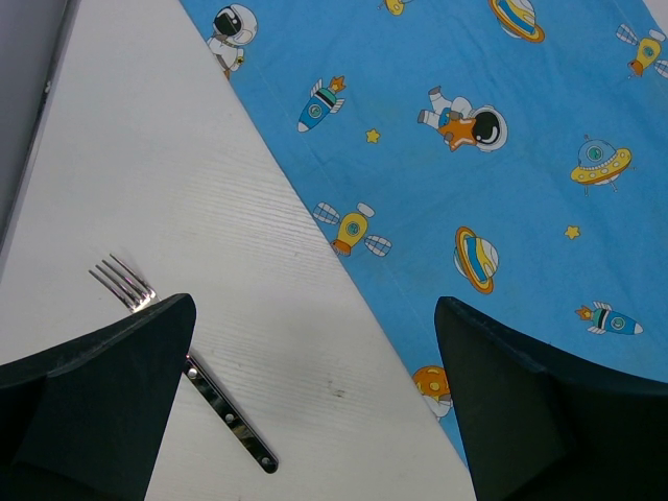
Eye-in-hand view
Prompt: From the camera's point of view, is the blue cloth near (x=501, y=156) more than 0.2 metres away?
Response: Yes.

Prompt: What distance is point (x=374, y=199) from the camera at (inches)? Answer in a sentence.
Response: Point (x=374, y=199) sits 13.4 inches from the camera.

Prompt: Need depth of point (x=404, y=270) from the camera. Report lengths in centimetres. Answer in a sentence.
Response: The camera sees point (x=404, y=270) at a depth of 34.0 centimetres.

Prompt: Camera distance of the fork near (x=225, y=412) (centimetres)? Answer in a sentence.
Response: The range from the camera to the fork near (x=225, y=412) is 31.9 centimetres.

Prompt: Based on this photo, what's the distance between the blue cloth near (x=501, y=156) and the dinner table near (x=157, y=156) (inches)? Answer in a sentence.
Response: The distance of the blue cloth near (x=501, y=156) from the dinner table near (x=157, y=156) is about 11.3 inches.

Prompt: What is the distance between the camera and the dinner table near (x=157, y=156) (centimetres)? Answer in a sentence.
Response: From the lens, the dinner table near (x=157, y=156) is about 33.1 centimetres away.

